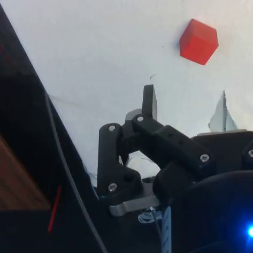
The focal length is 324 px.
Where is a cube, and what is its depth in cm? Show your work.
Pixel: (198, 41)
Edges: (189, 60), (207, 25)
Size in pixels = sqrt((207 - 189)^2 + (60 - 25)^2) = 39 px
Actual size ≈ 6.6 cm
Distance from the camera = focal length * actual size / size in pixels = 324 * 6.6 / 39 = 54.8 cm
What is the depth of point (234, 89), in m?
0.681
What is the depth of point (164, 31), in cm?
58.1
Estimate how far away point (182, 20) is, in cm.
56.5
